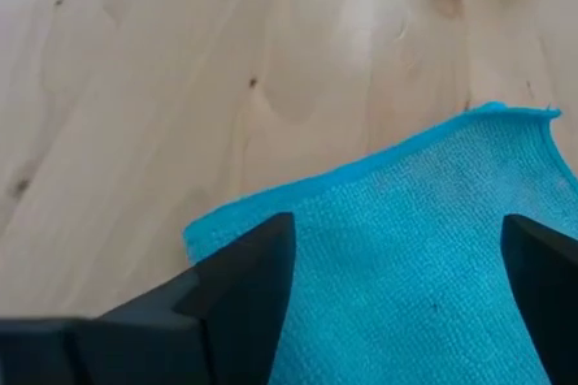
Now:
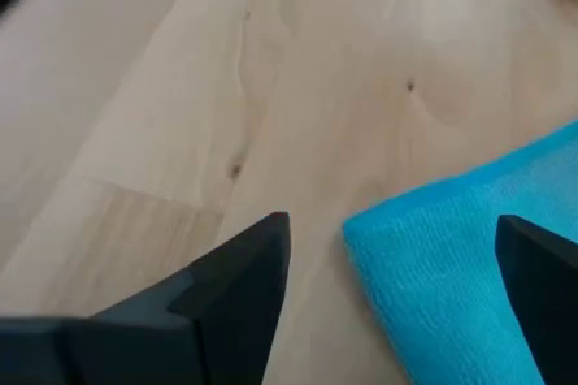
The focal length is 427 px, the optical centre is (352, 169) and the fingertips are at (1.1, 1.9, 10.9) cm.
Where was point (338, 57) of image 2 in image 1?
[168, 53]
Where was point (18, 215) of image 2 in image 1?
out of view
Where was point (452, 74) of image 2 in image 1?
[303, 69]
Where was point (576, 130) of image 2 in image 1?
[452, 126]
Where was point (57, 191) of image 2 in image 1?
out of view
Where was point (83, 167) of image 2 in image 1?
out of view
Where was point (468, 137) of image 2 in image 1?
[315, 136]
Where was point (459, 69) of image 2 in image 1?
[312, 63]
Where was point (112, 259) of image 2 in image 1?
out of view
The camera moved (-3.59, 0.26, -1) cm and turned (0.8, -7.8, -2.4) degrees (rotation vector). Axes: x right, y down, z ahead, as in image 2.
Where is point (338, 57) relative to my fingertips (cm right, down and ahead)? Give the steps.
Same point in image 1: (168, 53)
Lens distortion: small
Without the rotation = (168, 53) rotated by (-0.8, 7.8, 2.4) degrees = (239, 59)
Parallax in x = 239 - 338 = -99 px
Pixels from centre = 239 - 352 = -113 px
Depth = (focal length × move right - pixels from centre × move ahead) / parallax = (427 × (-3.59) - (-113) × (-1)) / (-99) = (-1532.93 - 113) / (-99) = -1645.93 / (-99) = 16.6 cm
Right of the camera = (x - centre x) × depth / focal length = (338 - 352) × 16.6 / 427 = -0.5 cm
Down from the camera = (y - centre y) × depth / focal length = (57 - 169) × 16.6 / 427 = -4.4 cm
Offset = (right, down, depth) - fingertips = (-0.5, -4.4, 16.6) - (1.1, 1.9, 10.9) = (-1.6, -6.3, 5.7) cm
Between the fingers? no
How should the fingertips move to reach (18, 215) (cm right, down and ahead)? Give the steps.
Same point in image 1: out of view, so can't triangulate
Estimated depth ≈ 11.1 cm
Right of the camera = (x - centre x) × depth / focal length = (18 - 352) × 11.1 / 427 = -8.7 cm
Down from the camera = (y - centre y) × depth / focal length = (215 - 169) × 11.1 / 427 = 1.2 cm
Offset = (right, down, depth) - fingertips = (-8.7, 1.2, 11.1) - (1.1, 1.9, 10.9) = (-9.8, -0.7, 0.2) cm
Between the fingers? no
